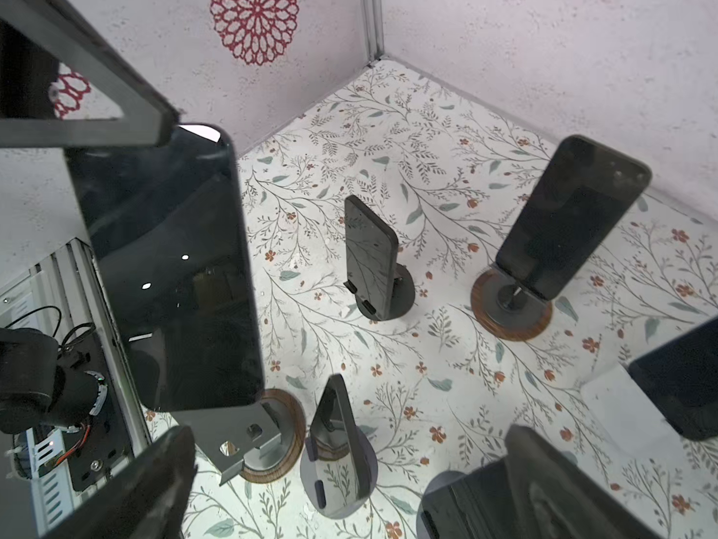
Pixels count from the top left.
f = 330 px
Who's closer to the camera, the black phone at (x=170, y=268) or the white stand at (x=630, y=412)? the black phone
depth of pixel (x=251, y=45)
Report lengths in centimeters. 59.7 cm
Which is the more distant of pixel (x=547, y=5) and the empty phone stand at (x=227, y=430)? pixel (x=547, y=5)
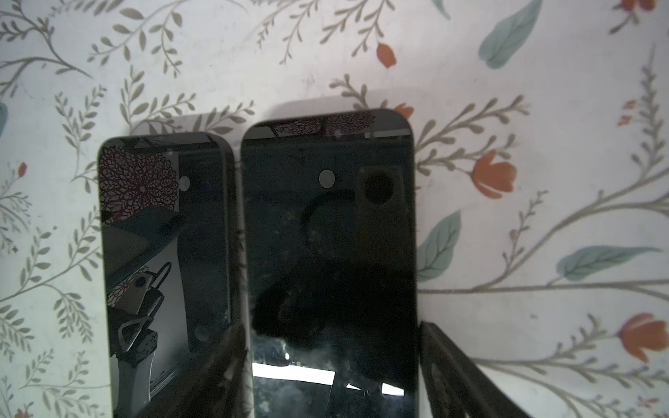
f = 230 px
depth of the phone at (x=329, y=235)
Report lengths in centimeters. 9.2 cm
